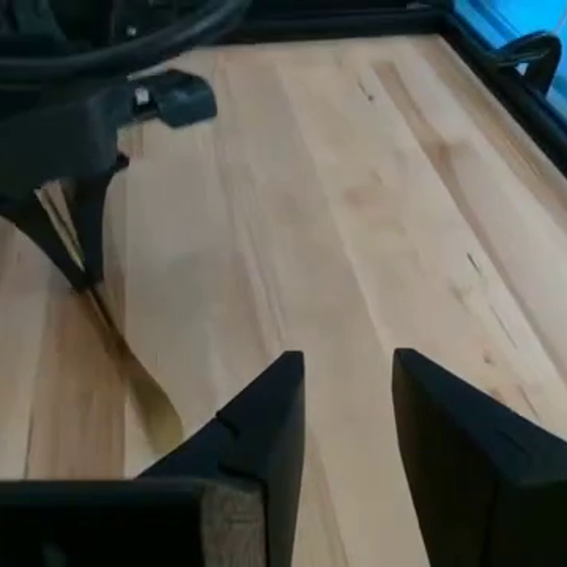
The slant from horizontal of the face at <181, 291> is 0°.
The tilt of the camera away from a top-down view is 41°.
